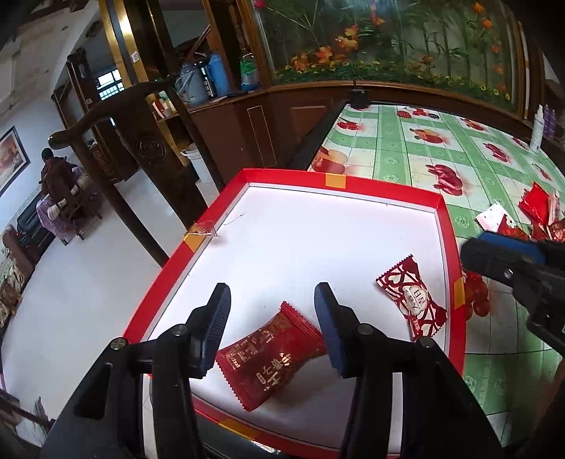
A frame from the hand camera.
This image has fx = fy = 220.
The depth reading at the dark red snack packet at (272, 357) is 13.1 cm.
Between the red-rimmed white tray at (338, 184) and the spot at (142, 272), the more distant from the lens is the spot at (142, 272).
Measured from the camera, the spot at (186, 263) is 21.3 cm away.
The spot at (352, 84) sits 99.5 cm from the camera.
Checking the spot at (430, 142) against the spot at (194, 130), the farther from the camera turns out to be the spot at (194, 130).
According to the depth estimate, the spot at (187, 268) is 21.4 cm from the camera.
